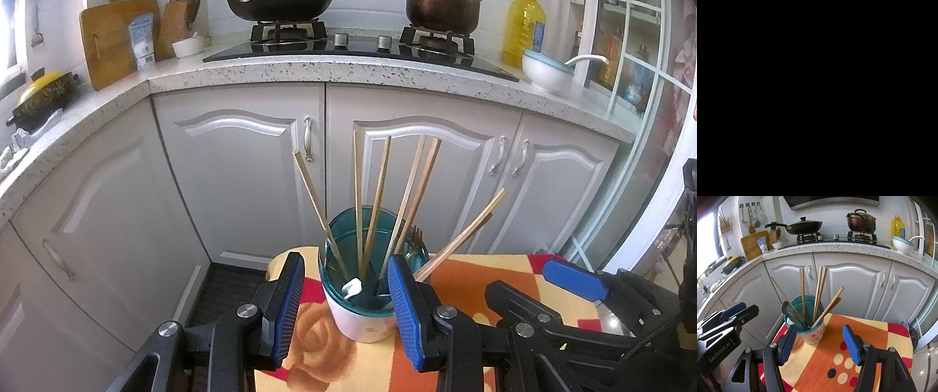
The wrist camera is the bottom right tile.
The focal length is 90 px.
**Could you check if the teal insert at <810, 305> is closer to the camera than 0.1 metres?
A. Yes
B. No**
B

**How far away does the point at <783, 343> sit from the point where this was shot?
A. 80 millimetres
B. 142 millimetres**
A

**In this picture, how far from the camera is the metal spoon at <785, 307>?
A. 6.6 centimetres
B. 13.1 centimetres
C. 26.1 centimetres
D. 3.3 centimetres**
C

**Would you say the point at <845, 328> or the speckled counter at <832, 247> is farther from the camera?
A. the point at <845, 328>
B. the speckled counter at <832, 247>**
B

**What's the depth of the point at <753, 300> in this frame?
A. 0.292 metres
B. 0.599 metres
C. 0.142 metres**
B

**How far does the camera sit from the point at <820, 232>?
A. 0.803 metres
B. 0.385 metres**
A

